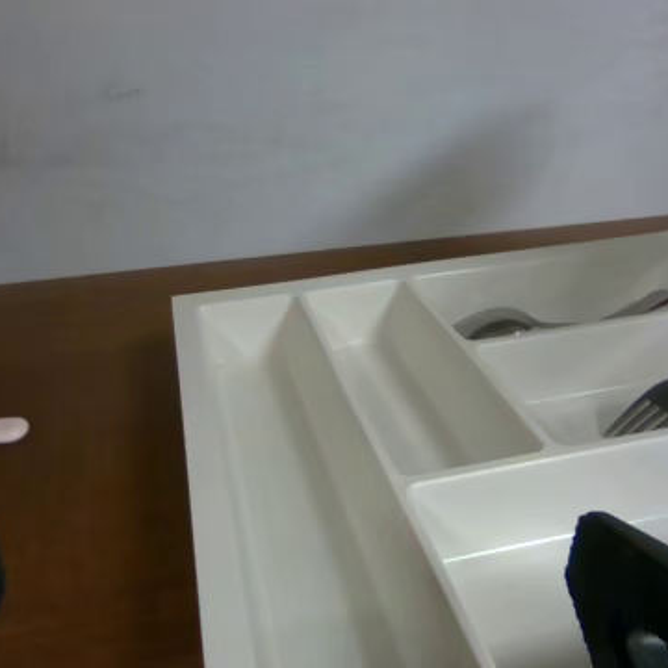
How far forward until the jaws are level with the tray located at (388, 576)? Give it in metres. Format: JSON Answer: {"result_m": 0.126}
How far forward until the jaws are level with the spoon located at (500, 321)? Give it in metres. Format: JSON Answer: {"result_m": 0.350}
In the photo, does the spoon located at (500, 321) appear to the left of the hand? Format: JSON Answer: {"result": false}
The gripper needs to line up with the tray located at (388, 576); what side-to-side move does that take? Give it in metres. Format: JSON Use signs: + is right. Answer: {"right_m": 0.045}
